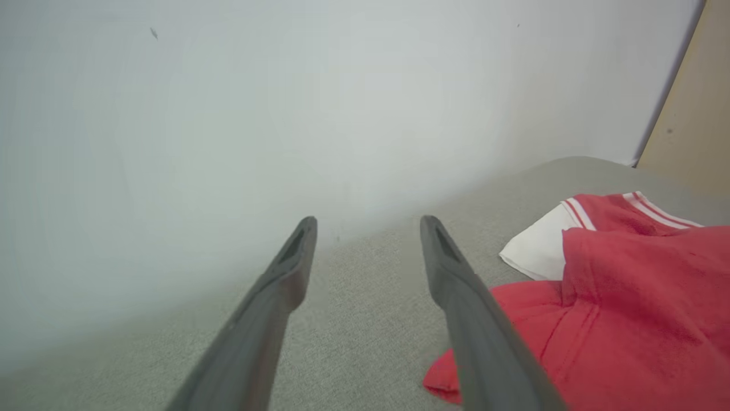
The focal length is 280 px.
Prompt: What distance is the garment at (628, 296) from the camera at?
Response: Looking through the camera, the garment at (628, 296) is about 18.7 cm away.

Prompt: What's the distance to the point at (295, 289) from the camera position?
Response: The scene depth at the point at (295, 289) is 8.5 cm.

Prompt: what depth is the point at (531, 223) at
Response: In this image, the depth of the point at (531, 223) is roughly 35.3 cm.

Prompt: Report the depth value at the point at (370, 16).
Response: The scene depth at the point at (370, 16) is 36.8 cm.

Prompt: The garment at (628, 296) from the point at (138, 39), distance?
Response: As the crow flies, the garment at (628, 296) to the point at (138, 39) is 48.6 cm.

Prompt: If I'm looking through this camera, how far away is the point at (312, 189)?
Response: The range from the camera to the point at (312, 189) is 43.5 cm.

